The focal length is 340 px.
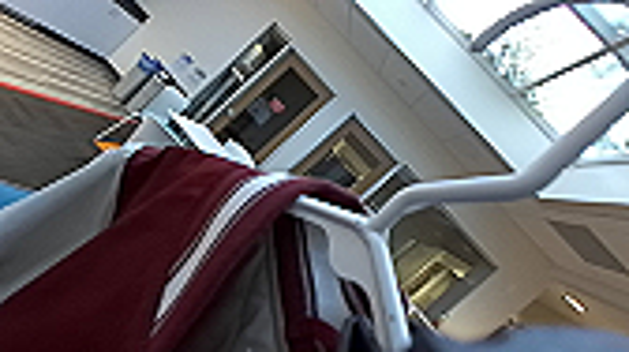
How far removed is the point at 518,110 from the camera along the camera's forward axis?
145.84 inches

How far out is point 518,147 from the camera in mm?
3661

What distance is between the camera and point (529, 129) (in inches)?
144.81

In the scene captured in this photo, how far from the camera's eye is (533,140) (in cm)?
366.3

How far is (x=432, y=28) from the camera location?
379.7 cm

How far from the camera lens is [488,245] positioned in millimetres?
4066

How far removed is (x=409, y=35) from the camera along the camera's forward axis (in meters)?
3.788

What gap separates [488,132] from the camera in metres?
3.692

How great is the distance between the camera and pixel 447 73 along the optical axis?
12.327ft
